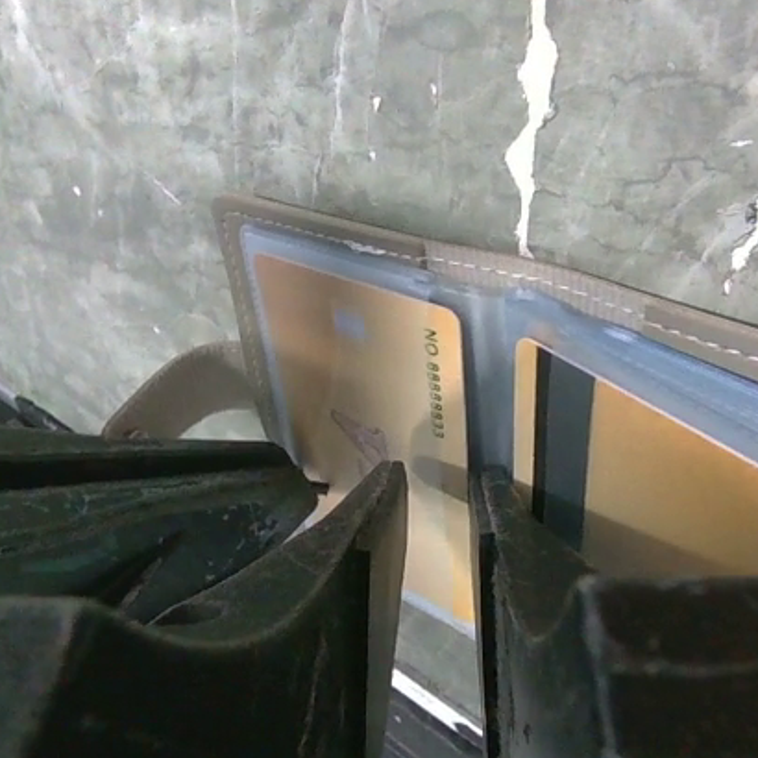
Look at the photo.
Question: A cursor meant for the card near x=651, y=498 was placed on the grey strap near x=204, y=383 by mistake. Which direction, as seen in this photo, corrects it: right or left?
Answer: right

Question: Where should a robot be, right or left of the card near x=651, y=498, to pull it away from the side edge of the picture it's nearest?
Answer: left

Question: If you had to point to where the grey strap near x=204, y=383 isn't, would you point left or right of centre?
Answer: right

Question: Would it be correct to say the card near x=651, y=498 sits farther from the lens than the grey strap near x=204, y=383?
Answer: no

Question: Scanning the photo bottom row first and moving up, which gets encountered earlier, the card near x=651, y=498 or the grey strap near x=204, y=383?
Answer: the card

